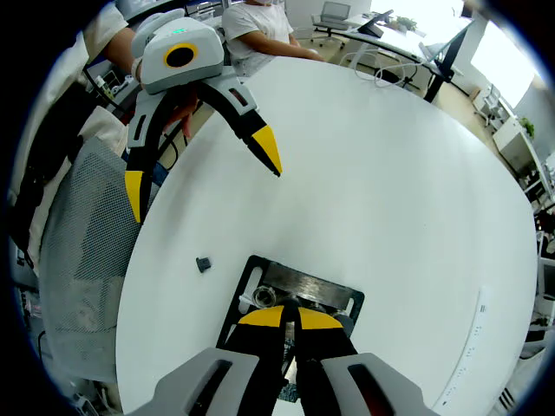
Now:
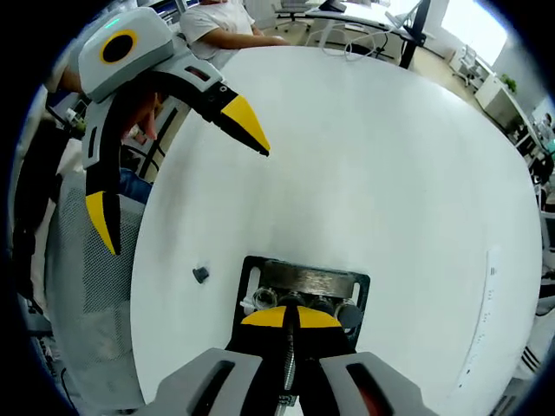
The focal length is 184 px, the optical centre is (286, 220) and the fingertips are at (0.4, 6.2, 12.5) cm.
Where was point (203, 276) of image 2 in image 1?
[205, 266]
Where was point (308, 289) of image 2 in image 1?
[306, 295]
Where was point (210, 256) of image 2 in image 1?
[213, 249]
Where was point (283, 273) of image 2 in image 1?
[285, 275]
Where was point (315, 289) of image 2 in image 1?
[313, 295]
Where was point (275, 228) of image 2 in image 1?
[280, 234]
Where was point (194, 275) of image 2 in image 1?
[197, 263]
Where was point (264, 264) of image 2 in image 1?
[269, 265]
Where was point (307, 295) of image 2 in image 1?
[305, 301]
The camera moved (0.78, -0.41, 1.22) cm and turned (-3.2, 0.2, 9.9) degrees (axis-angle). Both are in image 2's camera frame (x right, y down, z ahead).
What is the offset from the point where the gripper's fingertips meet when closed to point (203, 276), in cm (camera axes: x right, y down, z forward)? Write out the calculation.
In image 1: (205, 266)
Lens distortion: too large to triangulate
Depth by eye: about 18.5 cm
Right of the camera: about -9.4 cm
Down from the camera: about 6.3 cm
From the fingertips = (right, down, depth) - fingertips = (-9.4, 6.3, 18.5) - (0.4, 6.2, 12.5) = (-9.8, 0.1, 6.0) cm
If I closed now, would that point be between the fingertips? no
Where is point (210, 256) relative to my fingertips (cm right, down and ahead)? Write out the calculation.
In image 1: (213, 249)
Lens distortion: too large to triangulate
Depth by eye: about 20.0 cm
Right of the camera: about -9.0 cm
Down from the camera: about 4.2 cm
From the fingertips = (right, down, depth) - fingertips = (-9.0, 4.2, 20.0) - (0.4, 6.2, 12.5) = (-9.4, -2.0, 7.5) cm
If I closed now, would that point be between the fingertips? no
